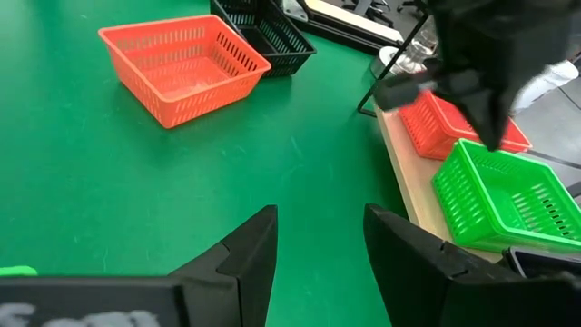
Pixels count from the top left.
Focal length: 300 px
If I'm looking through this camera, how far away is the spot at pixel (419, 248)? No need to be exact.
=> about 70 millimetres
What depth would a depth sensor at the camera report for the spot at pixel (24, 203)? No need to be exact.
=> about 225 millimetres
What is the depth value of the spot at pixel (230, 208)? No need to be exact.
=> about 289 millimetres
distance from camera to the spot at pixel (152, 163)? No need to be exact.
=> about 285 millimetres
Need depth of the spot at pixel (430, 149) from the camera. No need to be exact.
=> about 368 millimetres
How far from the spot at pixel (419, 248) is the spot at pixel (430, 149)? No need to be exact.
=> about 335 millimetres
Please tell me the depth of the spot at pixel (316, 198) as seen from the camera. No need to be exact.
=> about 336 millimetres
